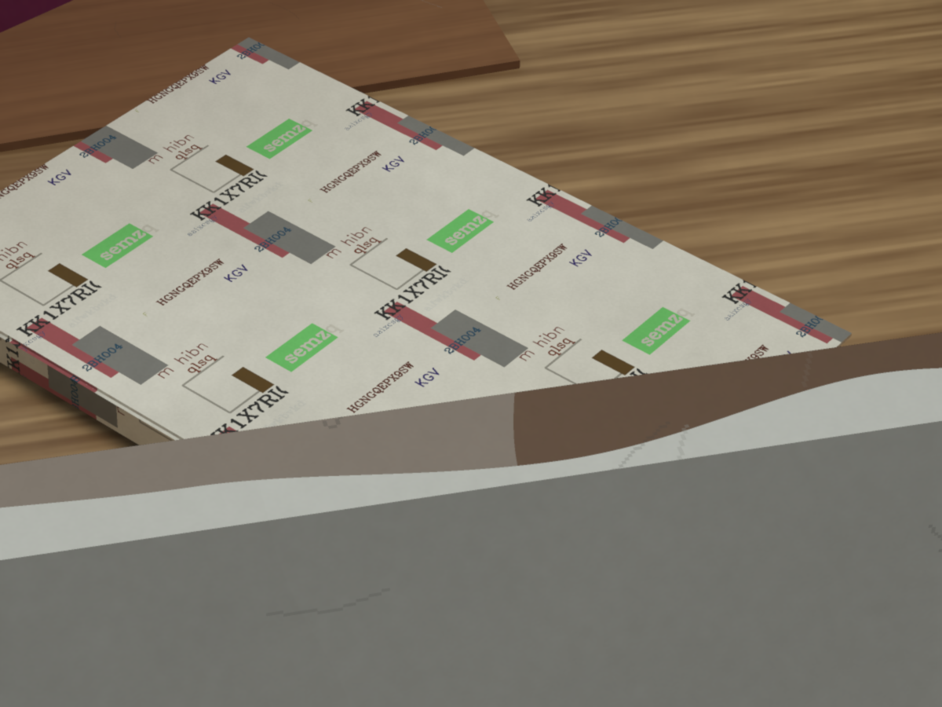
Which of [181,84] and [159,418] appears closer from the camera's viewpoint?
[159,418]

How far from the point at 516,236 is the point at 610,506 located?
0.353 metres

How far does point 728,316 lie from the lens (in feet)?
2.434

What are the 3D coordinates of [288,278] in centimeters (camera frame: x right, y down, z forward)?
(-4.9, -2.0, 74.8)

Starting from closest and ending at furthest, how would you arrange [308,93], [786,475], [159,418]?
[786,475]
[159,418]
[308,93]

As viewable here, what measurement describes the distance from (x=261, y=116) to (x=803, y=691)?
1.276 ft

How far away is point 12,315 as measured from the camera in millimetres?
732

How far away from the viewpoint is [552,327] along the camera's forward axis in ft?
2.415

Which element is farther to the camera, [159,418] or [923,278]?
[923,278]

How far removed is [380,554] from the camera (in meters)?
0.411

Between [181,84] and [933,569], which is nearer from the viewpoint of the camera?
[933,569]

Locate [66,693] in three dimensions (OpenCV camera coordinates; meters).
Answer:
(-0.060, 0.050, 0.413)

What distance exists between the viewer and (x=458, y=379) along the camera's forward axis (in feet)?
2.357

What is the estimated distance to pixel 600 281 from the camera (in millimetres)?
752

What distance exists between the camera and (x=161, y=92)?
2.669 feet

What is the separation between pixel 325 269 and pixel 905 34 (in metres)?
0.229

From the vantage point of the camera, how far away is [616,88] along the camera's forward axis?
2.777 ft

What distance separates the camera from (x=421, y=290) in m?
0.746

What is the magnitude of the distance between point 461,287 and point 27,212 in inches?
4.86

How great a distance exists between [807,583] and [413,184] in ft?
1.183

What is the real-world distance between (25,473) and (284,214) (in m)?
0.368

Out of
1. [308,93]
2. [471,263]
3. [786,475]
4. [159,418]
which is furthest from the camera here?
[308,93]

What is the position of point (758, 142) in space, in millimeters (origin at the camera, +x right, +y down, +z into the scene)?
(86, -63, 827)
